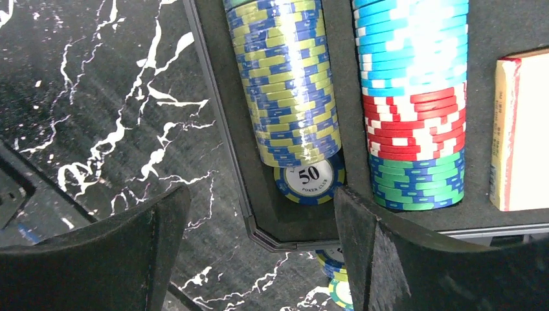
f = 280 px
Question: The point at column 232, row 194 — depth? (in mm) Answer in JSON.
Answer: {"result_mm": 211}

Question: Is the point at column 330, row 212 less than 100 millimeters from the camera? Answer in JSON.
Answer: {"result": false}

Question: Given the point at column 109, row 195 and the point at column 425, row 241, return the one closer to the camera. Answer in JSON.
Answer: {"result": "point at column 425, row 241"}

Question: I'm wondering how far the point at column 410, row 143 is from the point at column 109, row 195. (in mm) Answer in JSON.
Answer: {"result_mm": 226}

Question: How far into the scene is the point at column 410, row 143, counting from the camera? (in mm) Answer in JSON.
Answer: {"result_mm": 110}

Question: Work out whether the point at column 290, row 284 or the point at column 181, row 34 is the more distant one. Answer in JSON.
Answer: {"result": "point at column 290, row 284"}

